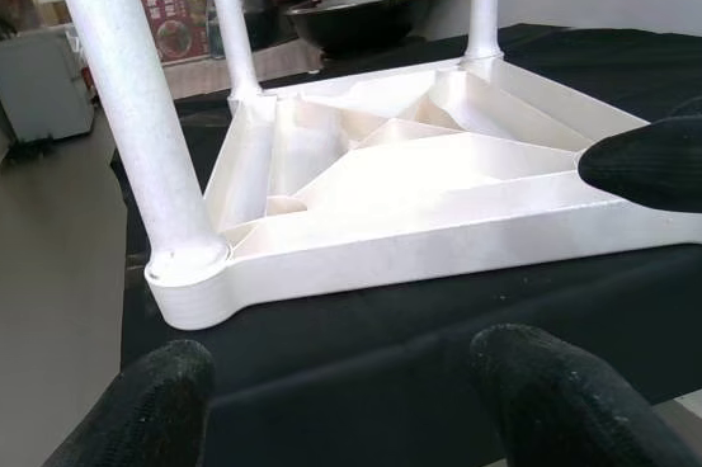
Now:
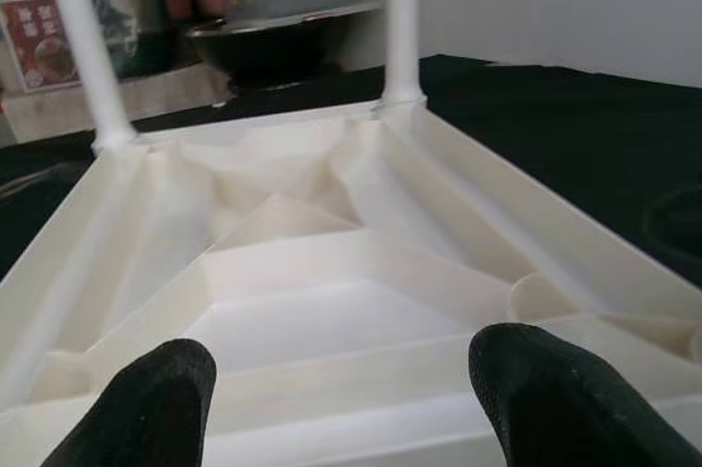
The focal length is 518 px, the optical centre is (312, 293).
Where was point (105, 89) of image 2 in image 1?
[242, 54]
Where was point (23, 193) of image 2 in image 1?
hidden
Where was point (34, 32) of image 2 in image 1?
[158, 15]
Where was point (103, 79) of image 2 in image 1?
[240, 46]
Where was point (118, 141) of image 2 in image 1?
[250, 94]
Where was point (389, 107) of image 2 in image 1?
[471, 61]
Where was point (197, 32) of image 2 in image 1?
[295, 10]
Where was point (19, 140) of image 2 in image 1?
hidden
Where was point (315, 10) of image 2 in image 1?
out of view
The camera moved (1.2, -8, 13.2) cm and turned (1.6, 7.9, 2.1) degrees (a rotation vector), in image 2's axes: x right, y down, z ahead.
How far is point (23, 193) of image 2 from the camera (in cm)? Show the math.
In image 1: hidden, so can't triangulate
Estimated depth ≈ 55.5 cm
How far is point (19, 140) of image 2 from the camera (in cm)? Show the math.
In image 1: hidden, so can't triangulate
Estimated depth ≈ 109.7 cm
